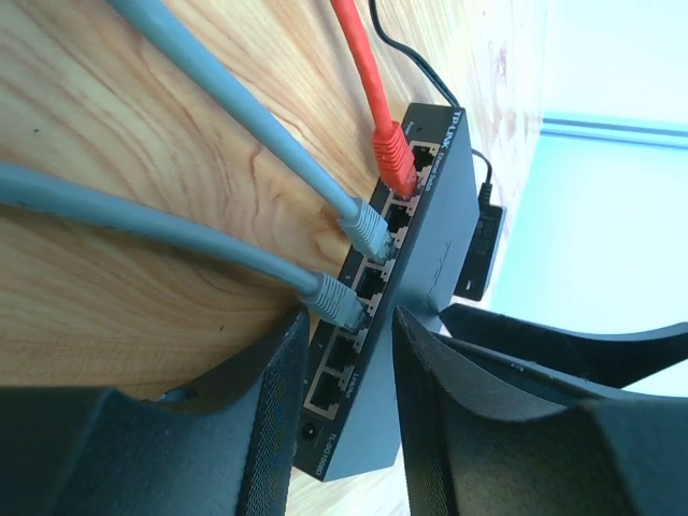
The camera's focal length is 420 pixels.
[INFO] which farther the point at (656, 292) vs the point at (74, 438): the point at (656, 292)
[INFO] farther item, the point at (491, 215) vs the point at (247, 411): the point at (491, 215)
[INFO] pixel of the small black adapter: (484, 242)
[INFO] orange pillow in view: false
